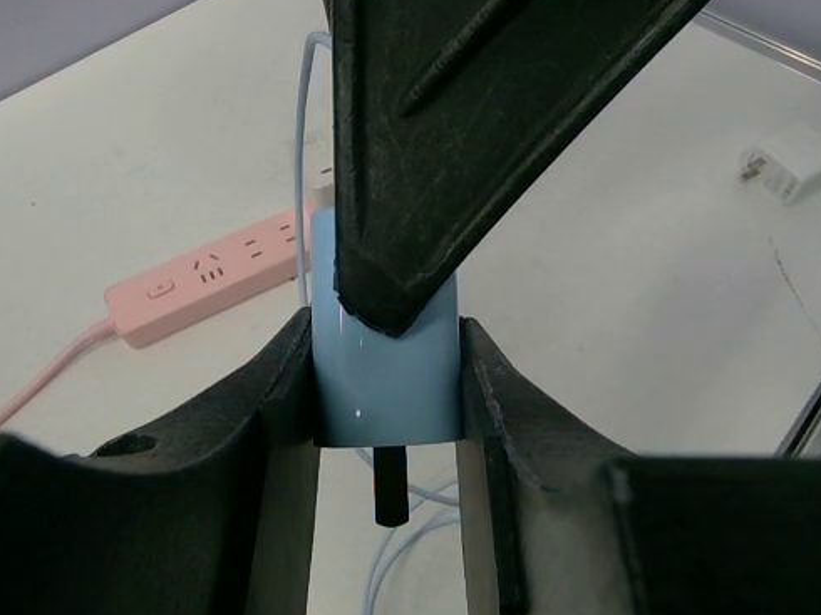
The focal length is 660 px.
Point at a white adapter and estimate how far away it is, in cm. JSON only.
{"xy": [796, 166], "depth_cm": 53.1}
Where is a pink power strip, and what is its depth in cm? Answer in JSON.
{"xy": [215, 284], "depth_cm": 47.1}
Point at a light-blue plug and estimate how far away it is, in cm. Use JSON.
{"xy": [386, 377], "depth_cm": 10.3}
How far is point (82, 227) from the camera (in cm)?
53.8
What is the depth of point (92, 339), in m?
0.474
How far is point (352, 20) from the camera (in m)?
0.105
